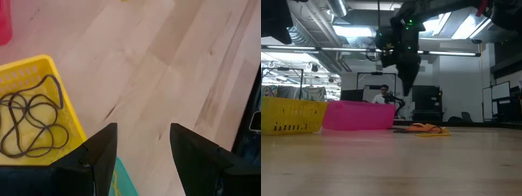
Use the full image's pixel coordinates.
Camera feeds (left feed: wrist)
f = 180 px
Compared with the jaws, the yellow basket at (64, 95) is off to the left.
In the gripper's forward direction, the gap from the tips to the yellow basket at (64, 95) measures 79 mm.
